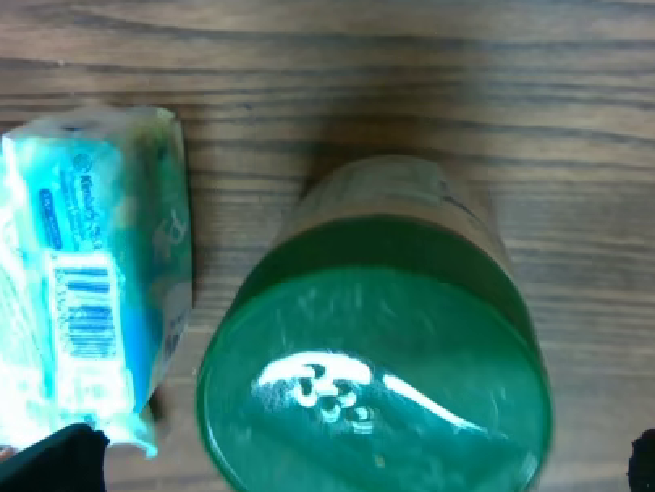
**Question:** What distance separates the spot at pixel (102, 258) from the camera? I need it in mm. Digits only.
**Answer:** 130

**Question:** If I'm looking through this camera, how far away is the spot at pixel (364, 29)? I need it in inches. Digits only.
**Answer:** 5.8

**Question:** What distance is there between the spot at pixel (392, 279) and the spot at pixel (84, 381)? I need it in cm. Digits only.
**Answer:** 9.7

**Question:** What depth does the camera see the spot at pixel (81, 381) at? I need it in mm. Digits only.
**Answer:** 141

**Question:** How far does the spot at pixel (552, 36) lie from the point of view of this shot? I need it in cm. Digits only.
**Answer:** 13.9

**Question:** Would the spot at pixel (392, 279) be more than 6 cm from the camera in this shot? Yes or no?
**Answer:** yes

